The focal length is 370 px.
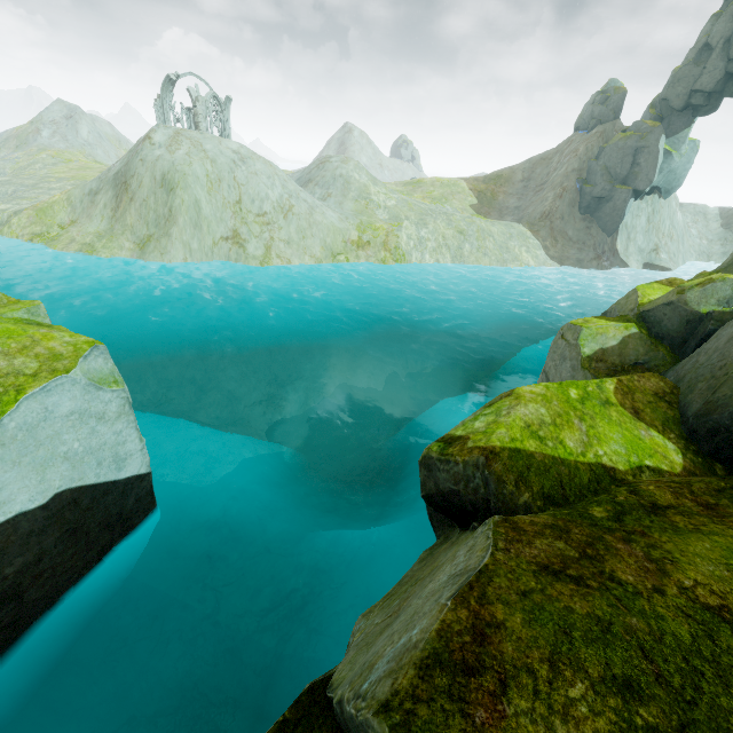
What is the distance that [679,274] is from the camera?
47562 millimetres

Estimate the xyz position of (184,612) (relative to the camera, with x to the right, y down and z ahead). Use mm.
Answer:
(-4555, 6164, 9195)

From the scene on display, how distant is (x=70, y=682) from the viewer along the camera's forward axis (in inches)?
307

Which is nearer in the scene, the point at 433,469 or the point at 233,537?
the point at 433,469

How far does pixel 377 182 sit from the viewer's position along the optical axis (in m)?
38.8

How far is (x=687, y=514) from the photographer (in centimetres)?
465

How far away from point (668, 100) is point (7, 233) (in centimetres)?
6456

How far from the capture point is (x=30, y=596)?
6.34 m

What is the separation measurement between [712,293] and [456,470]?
393 inches

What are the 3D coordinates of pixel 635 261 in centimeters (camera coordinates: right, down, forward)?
(3238, -1263, 4419)

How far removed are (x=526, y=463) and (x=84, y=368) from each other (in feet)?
26.0

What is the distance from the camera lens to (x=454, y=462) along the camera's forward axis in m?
6.01

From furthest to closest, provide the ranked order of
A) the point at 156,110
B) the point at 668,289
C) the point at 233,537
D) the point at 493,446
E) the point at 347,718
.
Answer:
1. the point at 156,110
2. the point at 668,289
3. the point at 233,537
4. the point at 493,446
5. the point at 347,718

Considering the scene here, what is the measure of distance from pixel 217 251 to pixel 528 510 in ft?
96.5

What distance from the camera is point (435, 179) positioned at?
50375 millimetres

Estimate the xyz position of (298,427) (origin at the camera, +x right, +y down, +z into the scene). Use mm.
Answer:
(-4509, 4054, 24250)

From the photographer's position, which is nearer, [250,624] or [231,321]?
[250,624]

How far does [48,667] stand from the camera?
7746 millimetres

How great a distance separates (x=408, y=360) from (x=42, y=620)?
85.8 ft

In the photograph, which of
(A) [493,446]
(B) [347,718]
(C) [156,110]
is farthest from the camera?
(C) [156,110]

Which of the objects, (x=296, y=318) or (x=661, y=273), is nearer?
(x=296, y=318)

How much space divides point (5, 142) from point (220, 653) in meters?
86.1

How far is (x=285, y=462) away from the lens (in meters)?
15.8
